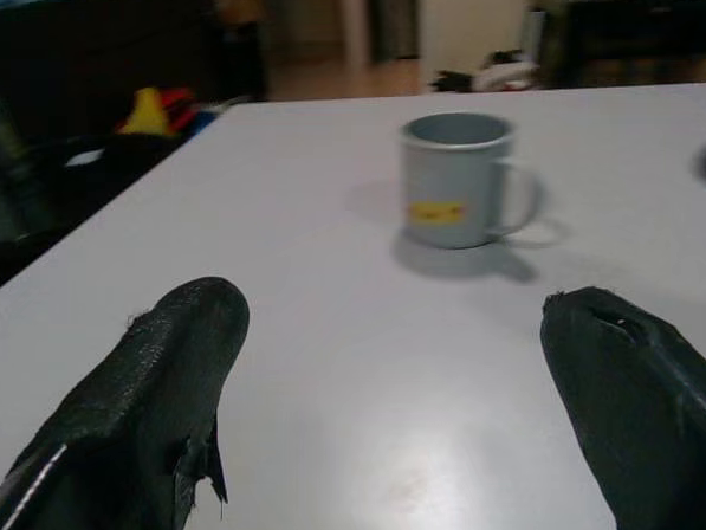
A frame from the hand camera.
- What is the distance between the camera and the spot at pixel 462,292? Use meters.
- 0.315 meters
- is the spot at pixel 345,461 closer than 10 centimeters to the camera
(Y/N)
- N
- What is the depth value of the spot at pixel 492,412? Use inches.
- 9.2 inches
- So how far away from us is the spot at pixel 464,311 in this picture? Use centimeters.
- 30.0 centimeters
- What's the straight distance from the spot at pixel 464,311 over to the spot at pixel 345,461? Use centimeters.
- 12.3 centimeters
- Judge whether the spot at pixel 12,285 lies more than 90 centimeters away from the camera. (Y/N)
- N
